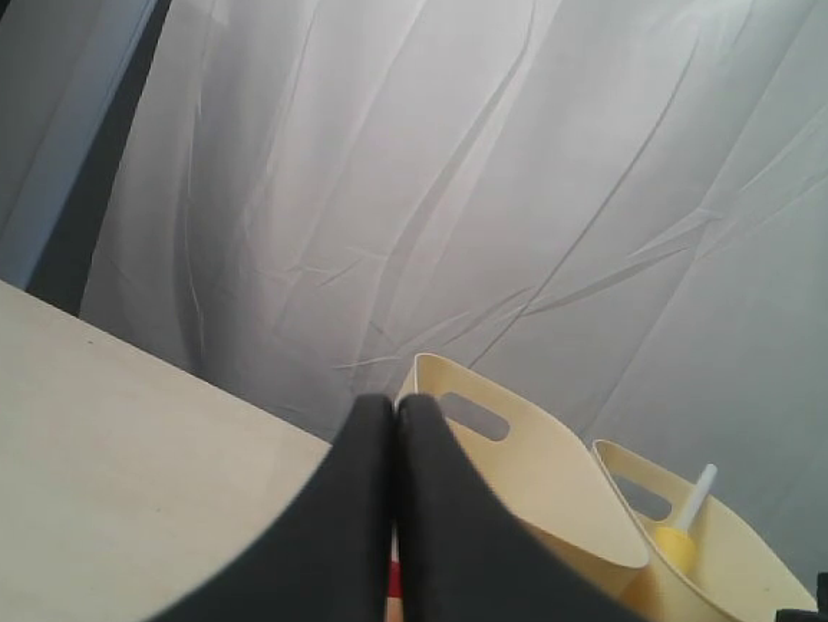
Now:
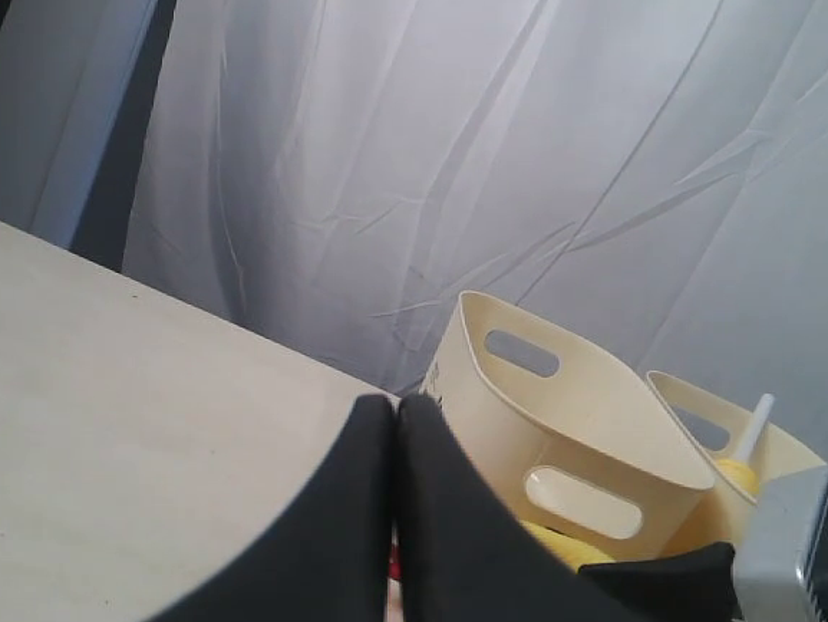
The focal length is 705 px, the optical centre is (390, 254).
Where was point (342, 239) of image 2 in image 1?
[304, 290]
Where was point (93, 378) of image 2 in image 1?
[41, 429]
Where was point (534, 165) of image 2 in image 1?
[495, 230]
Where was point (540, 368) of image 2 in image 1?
[490, 432]
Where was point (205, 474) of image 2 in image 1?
[147, 534]
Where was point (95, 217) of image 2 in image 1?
[58, 253]
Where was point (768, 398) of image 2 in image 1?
[711, 469]
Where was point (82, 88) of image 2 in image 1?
[55, 125]
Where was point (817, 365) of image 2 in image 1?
[759, 438]
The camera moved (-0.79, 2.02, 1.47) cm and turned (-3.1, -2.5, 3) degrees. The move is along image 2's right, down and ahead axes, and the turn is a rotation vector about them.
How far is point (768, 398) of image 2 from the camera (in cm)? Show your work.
Match in image 1: (711, 469)
Lens distortion: small
With the camera's turn undone = (711, 469) rotated by (3.1, 2.5, -3) degrees = (754, 414)
Disparity in y = 414 - 398 = 16 px
Pixels from centre = 414 - 254 = 160 px
Depth = (focal length * move down - pixels from centre * move ahead) / disparity = (705 * 2.02 - 160 * 1.47) / 16 = (1424.1 - 235.2) / 16 = 1188.9 / 16 = 74.3 cm
